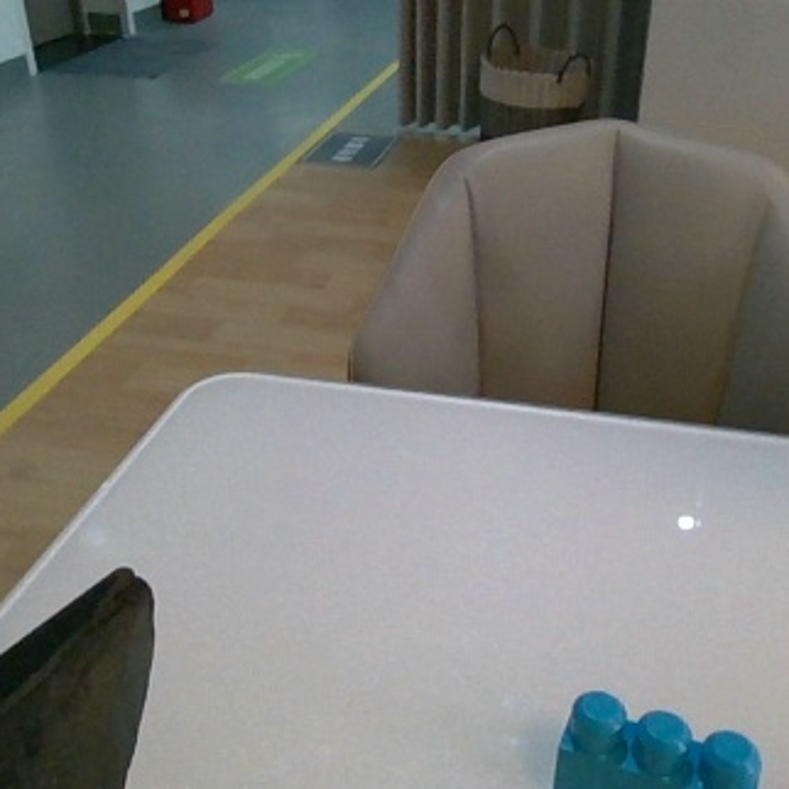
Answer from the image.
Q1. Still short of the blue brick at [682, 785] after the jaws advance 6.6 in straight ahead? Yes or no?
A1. Yes

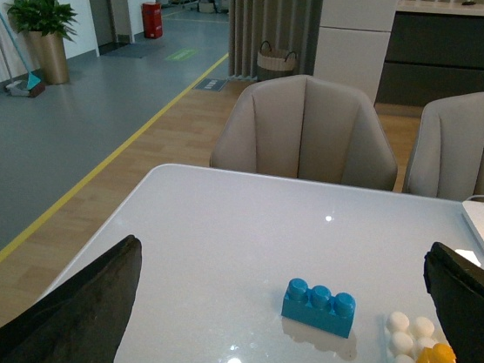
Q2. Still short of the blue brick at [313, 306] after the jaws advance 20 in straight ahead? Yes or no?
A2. No

